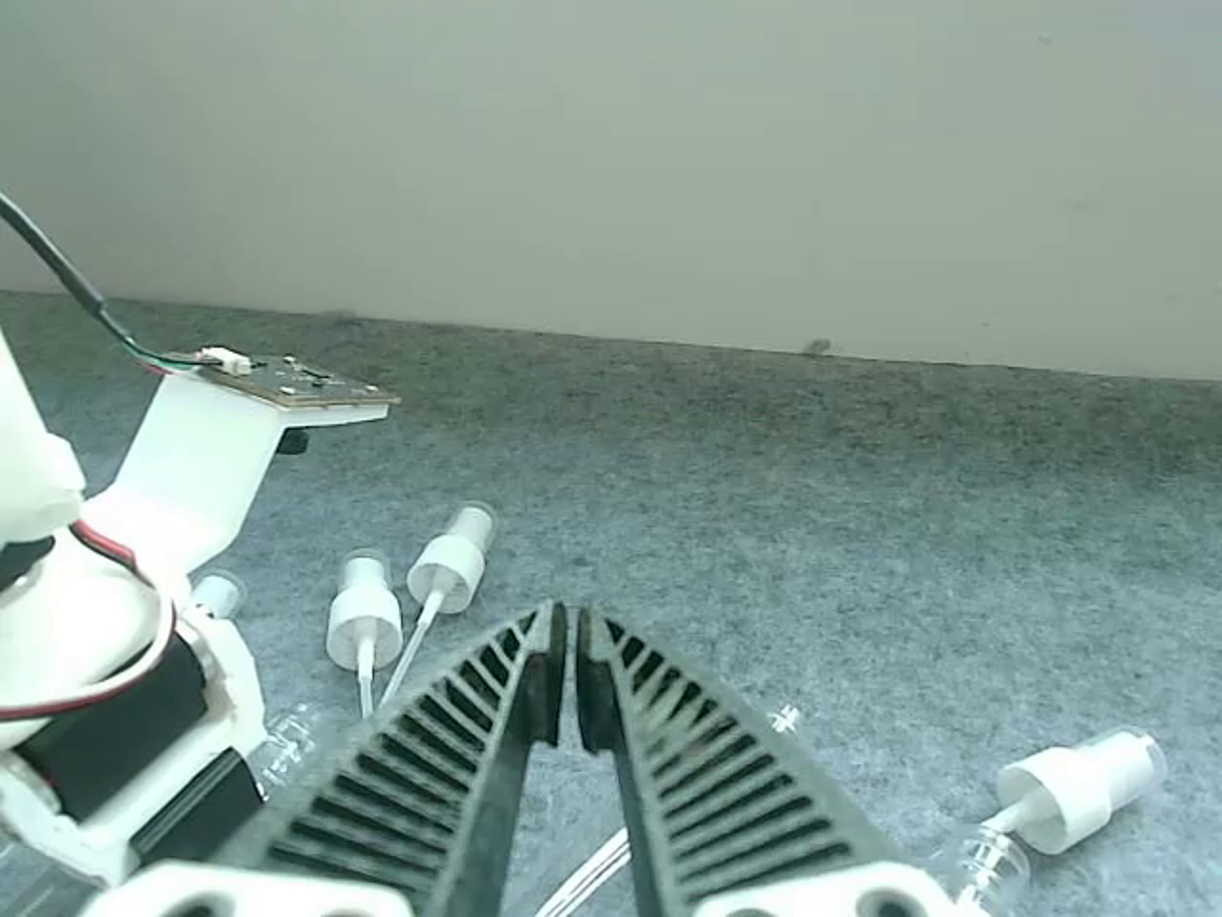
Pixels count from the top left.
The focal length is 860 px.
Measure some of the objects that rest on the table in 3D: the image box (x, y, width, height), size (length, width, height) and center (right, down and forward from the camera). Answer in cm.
1. white spray bottle cap: [327, 550, 76, 121]; [5.7, 2.2, 2.2]; [-8.1, 4.4, 29.6] cm
2. white spray bottle cap: [407, 502, 89, 111]; [4.2, 2.3, 2.1]; [-5.3, 3.4, 31.1] cm

